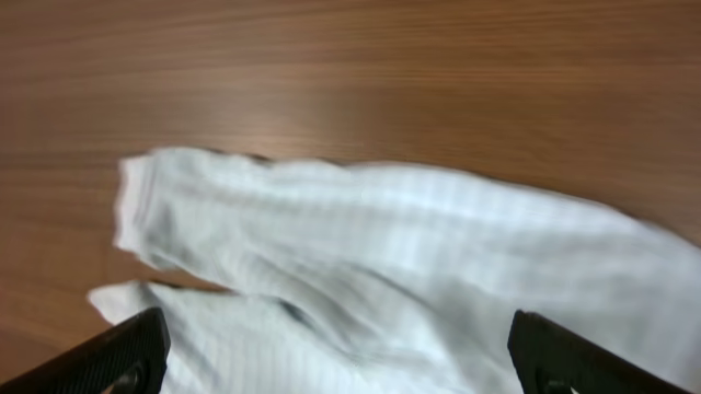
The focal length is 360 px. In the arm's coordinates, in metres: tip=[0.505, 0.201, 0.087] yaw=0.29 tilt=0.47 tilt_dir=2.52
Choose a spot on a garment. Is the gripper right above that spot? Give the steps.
Garment: at (383, 258)
Where the gripper would land: (401, 253)
Gap right in the image ≈ -0.010 m
Gap up in the image ≈ -0.004 m
Image right, in the arm's axes = (cos(yaw), sin(yaw)) = (cos(0.29), sin(0.29)) = (0.958, 0.286)
Image up, in the arm's axes = (-sin(yaw), cos(yaw)) = (-0.286, 0.958)
Move = gap right × image right + gap up × image up = -0.010 × (0.958, 0.286) + (-0.004) × (-0.286, 0.958) = (-0.008, -0.007) m
Goal = tip + move = (0.505, 0.201) + (-0.008, -0.007) = (0.497, 0.194) m
Length of the move = √((-0.008)² + (-0.007)²) = 0.011 m
Lined up (within 0.02 m)? 0.011 < 0.02, so yes
